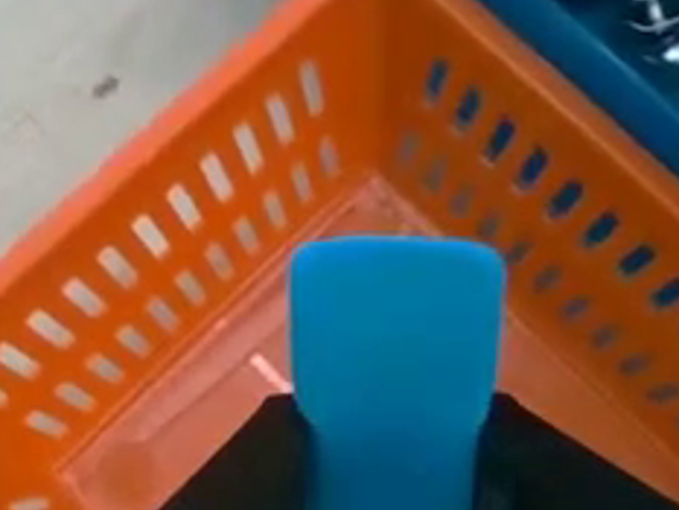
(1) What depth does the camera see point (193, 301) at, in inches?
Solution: Somewhere near 6.6 in.
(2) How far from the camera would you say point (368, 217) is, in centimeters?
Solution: It's 18.7 cm away.
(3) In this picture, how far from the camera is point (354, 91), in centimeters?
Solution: About 16.0 cm.
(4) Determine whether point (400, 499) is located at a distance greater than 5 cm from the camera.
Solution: yes
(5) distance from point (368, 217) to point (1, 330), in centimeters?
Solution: Looks like 8.0 cm.
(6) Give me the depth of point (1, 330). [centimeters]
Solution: I'd say 13.0 cm.
